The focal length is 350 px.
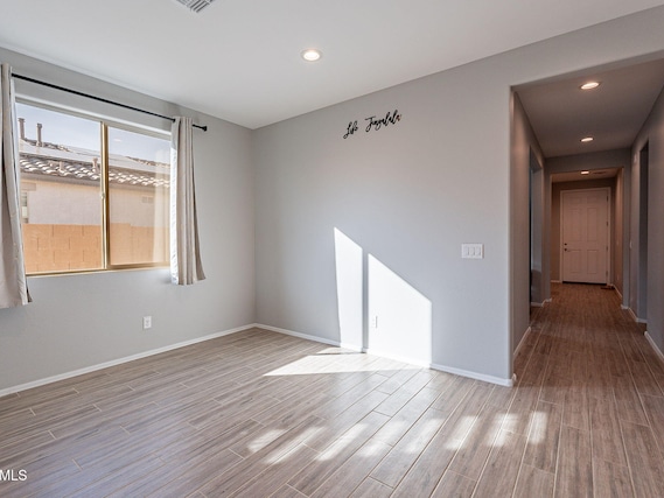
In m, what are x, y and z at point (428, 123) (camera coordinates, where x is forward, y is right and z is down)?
(3.31, 0.91, -1.19)

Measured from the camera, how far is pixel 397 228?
11.6ft

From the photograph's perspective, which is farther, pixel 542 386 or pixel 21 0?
pixel 542 386

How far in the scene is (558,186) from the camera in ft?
30.3

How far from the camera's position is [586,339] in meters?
4.29

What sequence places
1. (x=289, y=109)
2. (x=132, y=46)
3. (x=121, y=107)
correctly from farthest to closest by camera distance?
1. (x=289, y=109)
2. (x=121, y=107)
3. (x=132, y=46)

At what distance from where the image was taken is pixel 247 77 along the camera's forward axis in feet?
10.7

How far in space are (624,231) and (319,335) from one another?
569cm

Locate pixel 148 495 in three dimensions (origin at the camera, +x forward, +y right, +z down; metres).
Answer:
(1.64, -0.89, 1.20)

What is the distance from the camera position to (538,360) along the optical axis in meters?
3.58

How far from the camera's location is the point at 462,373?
10.4 ft

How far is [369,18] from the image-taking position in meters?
2.41

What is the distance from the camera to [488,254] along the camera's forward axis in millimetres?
3033

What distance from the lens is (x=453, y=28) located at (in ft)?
8.40

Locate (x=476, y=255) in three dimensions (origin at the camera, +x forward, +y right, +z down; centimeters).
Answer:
(309, 126, 6)

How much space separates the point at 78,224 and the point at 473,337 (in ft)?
12.3

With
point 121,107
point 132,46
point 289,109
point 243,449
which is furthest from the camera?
point 289,109

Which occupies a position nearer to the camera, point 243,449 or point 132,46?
point 243,449

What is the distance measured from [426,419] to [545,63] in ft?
9.18

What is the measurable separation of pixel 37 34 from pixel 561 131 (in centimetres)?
602

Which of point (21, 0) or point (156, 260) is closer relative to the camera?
point (21, 0)

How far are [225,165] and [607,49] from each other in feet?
12.5

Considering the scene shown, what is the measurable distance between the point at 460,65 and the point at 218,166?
9.45ft
